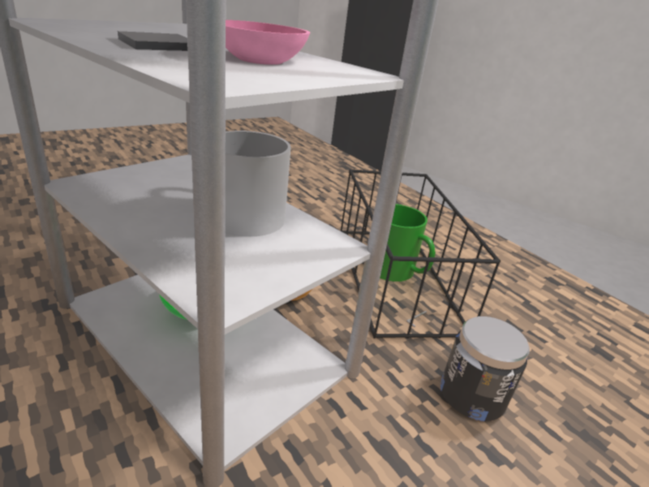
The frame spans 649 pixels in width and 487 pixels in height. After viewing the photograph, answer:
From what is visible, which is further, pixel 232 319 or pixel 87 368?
pixel 87 368

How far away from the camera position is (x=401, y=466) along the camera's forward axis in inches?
18.70

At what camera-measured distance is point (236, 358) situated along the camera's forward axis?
0.572 metres

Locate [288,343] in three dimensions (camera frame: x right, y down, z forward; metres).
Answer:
(-0.049, 0.136, 0.606)

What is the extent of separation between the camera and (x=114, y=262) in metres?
0.734

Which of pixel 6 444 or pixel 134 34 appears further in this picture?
pixel 6 444

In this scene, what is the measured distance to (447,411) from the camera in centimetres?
54.5

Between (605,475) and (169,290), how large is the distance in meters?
0.506

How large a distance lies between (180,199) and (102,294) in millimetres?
223

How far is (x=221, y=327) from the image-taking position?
33.7cm

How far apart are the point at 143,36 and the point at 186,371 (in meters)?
0.370

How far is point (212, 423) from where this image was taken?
1.261ft

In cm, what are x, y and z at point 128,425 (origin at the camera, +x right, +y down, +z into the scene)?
(-21.0, 19.5, 48.0)

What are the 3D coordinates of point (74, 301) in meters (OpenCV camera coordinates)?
(-0.353, 0.082, 0.630)

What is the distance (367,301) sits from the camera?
1.683 feet

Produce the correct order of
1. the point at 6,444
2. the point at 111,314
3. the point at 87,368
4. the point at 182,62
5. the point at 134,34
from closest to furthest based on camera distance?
the point at 182,62 < the point at 134,34 < the point at 6,444 < the point at 87,368 < the point at 111,314

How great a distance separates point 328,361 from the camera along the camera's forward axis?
0.586 metres

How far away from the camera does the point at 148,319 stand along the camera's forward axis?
0.616 m

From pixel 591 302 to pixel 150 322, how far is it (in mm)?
736

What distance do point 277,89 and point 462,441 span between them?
43.4cm

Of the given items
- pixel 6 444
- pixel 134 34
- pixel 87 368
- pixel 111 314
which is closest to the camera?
pixel 134 34

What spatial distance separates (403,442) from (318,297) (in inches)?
10.73
